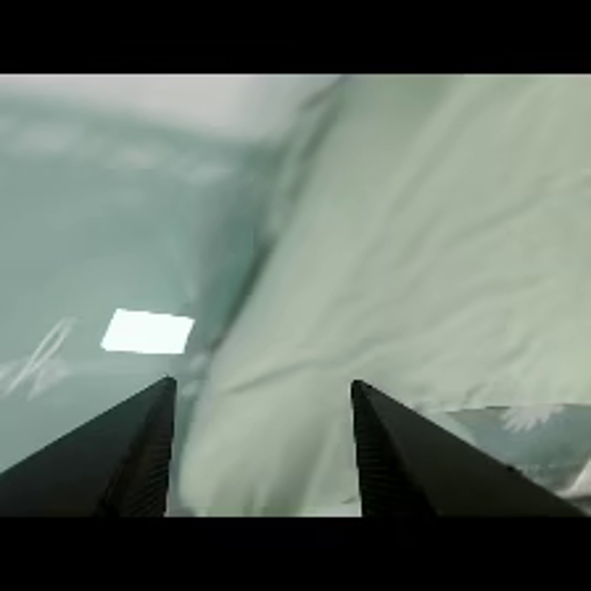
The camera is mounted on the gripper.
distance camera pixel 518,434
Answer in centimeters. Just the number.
58.6
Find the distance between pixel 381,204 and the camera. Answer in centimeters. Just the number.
34.0
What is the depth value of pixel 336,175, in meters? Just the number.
0.314
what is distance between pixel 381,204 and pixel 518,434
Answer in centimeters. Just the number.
34.5
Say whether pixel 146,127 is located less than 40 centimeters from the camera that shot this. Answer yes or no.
yes
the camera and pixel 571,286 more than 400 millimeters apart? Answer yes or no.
yes
